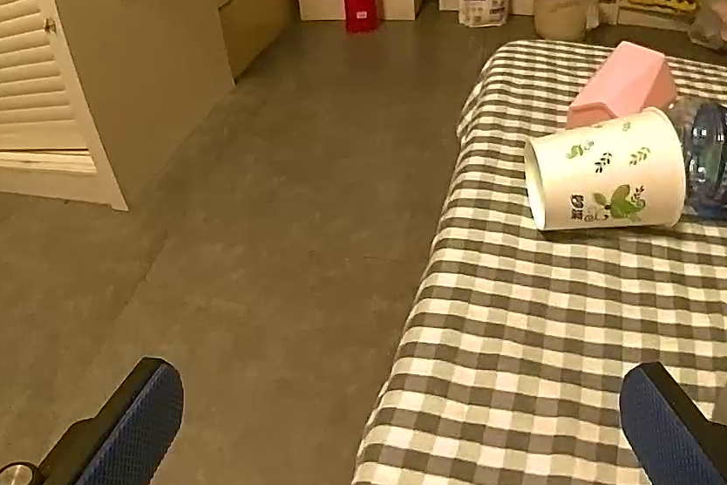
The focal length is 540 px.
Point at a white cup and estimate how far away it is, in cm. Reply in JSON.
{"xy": [620, 172], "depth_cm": 26.9}
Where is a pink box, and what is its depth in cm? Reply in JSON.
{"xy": [635, 81], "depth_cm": 34.7}
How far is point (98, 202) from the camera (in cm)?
118.1
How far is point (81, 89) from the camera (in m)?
0.961
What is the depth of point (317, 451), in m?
0.738
